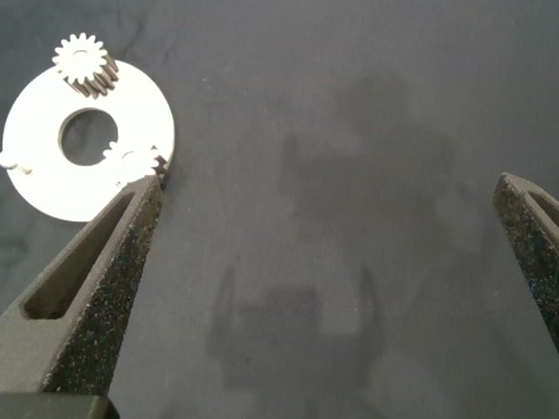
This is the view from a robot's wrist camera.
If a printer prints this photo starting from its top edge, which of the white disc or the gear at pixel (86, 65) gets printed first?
the gear
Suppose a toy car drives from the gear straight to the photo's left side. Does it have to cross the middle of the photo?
no
